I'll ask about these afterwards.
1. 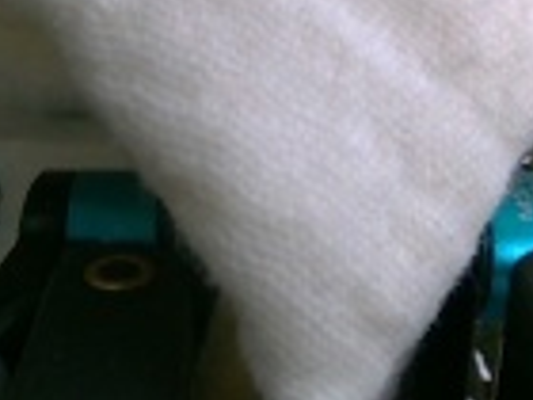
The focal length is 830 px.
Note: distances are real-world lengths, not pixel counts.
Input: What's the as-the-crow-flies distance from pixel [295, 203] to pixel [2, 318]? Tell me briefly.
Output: Looks like 1.2 inches.
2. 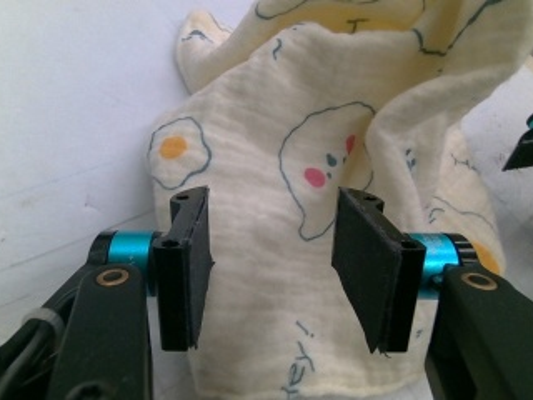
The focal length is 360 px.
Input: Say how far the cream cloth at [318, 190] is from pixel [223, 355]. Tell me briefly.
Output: Best guess: 2.7 inches.
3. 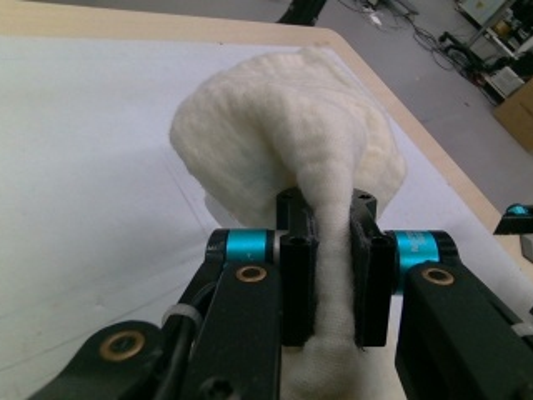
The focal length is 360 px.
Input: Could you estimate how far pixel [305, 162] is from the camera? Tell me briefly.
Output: I'd estimate 3.7 inches.
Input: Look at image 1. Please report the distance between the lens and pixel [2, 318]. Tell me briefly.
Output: 2.9 inches.
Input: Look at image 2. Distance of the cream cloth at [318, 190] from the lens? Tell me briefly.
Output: The depth is 5.5 inches.
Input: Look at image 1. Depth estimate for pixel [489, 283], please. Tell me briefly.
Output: Roughly 3.2 inches from the viewpoint.
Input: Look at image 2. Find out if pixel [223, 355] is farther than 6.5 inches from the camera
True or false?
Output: False.
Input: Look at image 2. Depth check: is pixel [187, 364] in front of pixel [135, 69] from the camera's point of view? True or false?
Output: True.
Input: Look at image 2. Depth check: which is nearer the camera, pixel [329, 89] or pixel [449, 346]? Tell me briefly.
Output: Should be pixel [449, 346].
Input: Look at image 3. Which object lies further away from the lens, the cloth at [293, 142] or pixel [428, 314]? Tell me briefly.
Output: The cloth at [293, 142] is the farther one.
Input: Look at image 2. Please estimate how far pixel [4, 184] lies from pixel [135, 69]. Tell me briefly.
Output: They're about 3.1 inches apart.
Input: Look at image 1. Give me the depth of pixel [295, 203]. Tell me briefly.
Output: 2.5 inches.
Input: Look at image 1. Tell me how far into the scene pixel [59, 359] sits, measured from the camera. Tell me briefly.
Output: Around 2.5 inches.
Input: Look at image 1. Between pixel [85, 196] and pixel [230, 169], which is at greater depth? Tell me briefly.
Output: My answer is pixel [85, 196].
